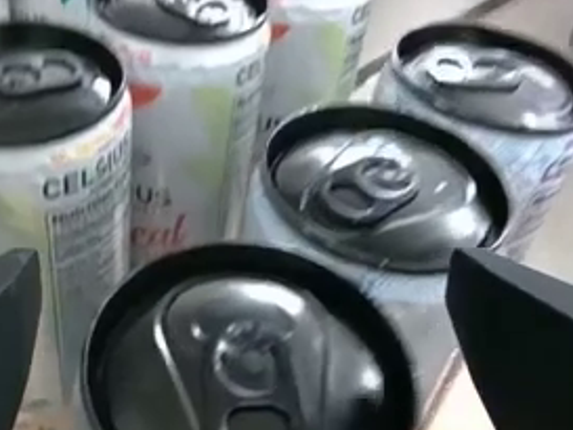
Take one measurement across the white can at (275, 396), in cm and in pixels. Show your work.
True size ≈ 5.5 cm
Opposite edges: (76, 396), (414, 396)
Size in the image = 414 − 76 = 338 px
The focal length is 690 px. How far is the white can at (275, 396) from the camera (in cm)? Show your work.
Depth = focal length × true size / size in the image = 690 × 5.5 / 338 = 11.2 cm
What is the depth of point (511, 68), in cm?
18.7
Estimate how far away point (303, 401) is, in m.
0.109
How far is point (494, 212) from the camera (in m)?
0.145
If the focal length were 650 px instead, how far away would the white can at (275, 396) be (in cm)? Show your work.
Depth = focal length × true size / size in the image = 650 × 5.5 / 338 = 10.6 cm
